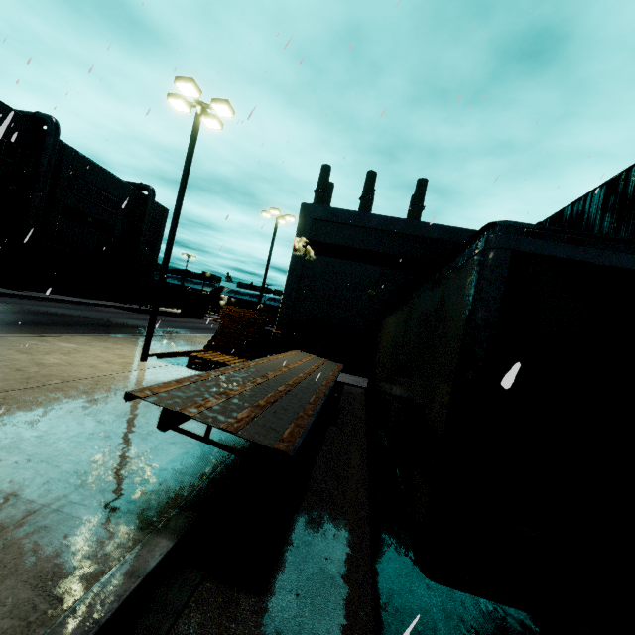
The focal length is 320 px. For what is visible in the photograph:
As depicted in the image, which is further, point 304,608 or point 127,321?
point 127,321

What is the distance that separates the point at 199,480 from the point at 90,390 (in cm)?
471

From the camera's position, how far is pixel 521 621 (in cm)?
382

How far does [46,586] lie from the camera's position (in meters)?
2.75

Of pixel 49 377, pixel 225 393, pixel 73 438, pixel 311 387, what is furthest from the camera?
pixel 49 377

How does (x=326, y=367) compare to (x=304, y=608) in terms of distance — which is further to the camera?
(x=326, y=367)

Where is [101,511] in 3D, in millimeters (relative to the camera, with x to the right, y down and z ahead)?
(-2566, 2307, 3775)

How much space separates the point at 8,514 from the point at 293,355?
27.9 feet

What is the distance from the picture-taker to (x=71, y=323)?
18.4 metres

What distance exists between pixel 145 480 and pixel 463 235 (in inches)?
855

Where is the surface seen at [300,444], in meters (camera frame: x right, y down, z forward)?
(-0.21, 1.53, 3.84)

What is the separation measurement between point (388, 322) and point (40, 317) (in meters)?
19.6

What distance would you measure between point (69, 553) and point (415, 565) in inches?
164

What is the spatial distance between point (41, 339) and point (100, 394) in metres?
6.61

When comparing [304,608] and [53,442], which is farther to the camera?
[53,442]

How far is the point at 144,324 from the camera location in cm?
2555

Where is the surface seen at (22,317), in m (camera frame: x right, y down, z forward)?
(-15.98, -0.03, 17.19)

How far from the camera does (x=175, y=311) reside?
51062 mm

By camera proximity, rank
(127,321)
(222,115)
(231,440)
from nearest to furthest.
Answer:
(231,440)
(222,115)
(127,321)

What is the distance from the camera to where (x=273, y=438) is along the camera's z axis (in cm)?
378

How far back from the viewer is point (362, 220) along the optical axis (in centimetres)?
2183

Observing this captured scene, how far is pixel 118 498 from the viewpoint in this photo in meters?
4.06

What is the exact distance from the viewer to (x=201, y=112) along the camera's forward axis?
39.0ft
